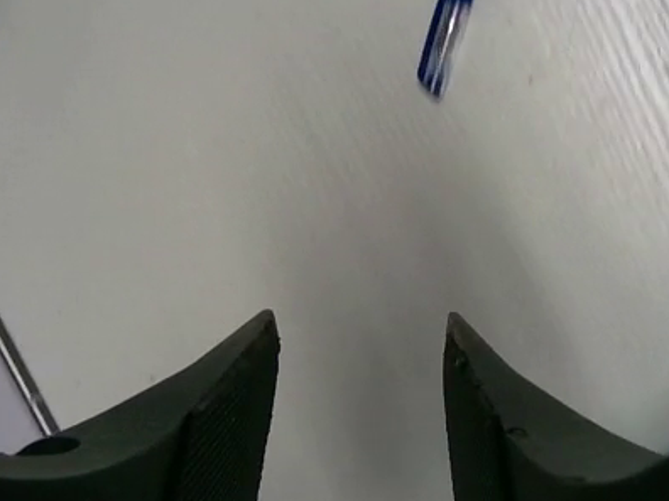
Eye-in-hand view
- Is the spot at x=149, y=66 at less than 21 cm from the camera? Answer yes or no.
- no
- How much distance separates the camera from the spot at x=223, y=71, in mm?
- about 297 mm
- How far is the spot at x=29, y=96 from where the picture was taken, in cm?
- about 33.2 cm
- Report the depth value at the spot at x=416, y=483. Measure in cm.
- about 30.1 cm
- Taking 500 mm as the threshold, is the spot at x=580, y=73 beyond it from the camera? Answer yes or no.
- no
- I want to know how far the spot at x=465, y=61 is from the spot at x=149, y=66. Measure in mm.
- about 144 mm
